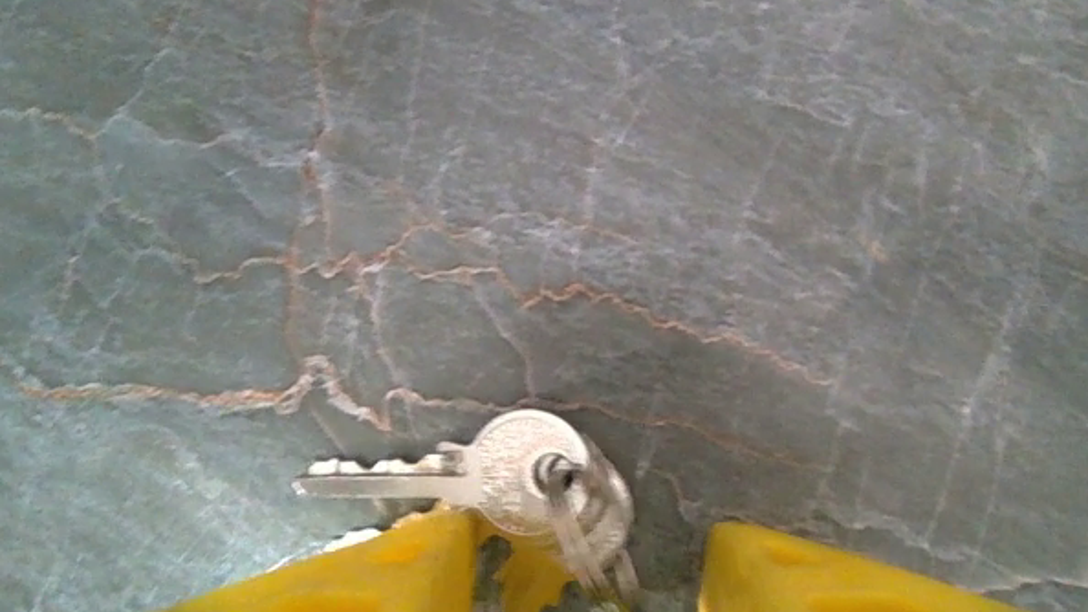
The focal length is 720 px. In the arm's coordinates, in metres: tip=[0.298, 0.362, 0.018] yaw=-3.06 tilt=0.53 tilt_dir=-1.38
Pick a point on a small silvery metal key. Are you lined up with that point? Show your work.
Small silvery metal key: at (482, 475)
Where the gripper would land: (596, 551)
Error right in the image ~ -0.014 m
Error up in the image ~ 0.010 m
Image right, in the arm's axes = (cos(yaw), sin(yaw)) = (cos(-3.06), sin(-3.06)) = (-0.997, -0.082)
Image up, in the arm's axes = (-sin(yaw), cos(yaw)) = (0.082, -0.997)
Move = error right * image right + error up * image up = -0.014 * (-0.997, -0.082) + 0.010 * (0.082, -0.997) = (0.015, -0.009) m
Goal = tip + move = (0.298, 0.362) + (0.015, -0.009) = (0.313, 0.353) m
Length of the move = sqrt(0.015**2 + (-0.009)**2) = 0.017 m
Lined up (within 0.02 m)? 0.017 < 0.02, so yes
